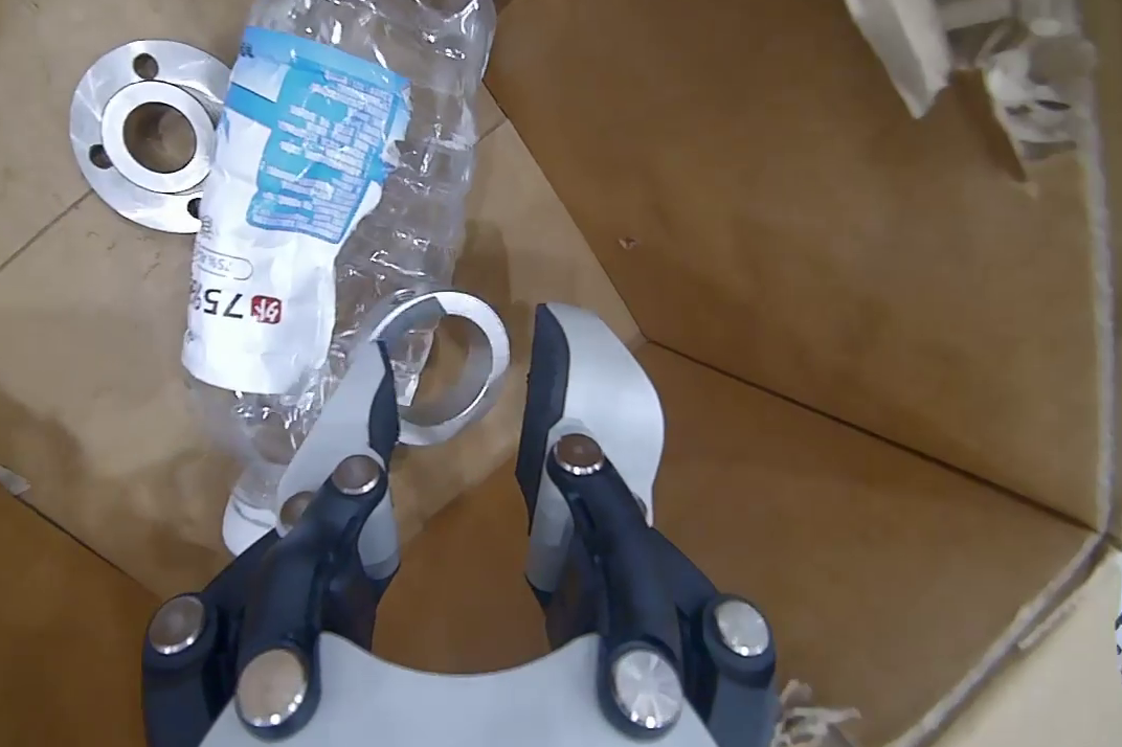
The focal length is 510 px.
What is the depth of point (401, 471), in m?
0.21
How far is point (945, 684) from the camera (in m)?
0.10
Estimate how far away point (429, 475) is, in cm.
21.6
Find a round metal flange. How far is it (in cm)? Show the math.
Position in the image: (178, 76)
Endpoints: (125, 216), (160, 40)
Apparent size = √((160 - 125)² + (216 - 40)²) = 179 px
True size ≈ 5.6 cm
Distance = focal length × true size / apparent size = 510 × 5.6 / 179 = 16.0 cm
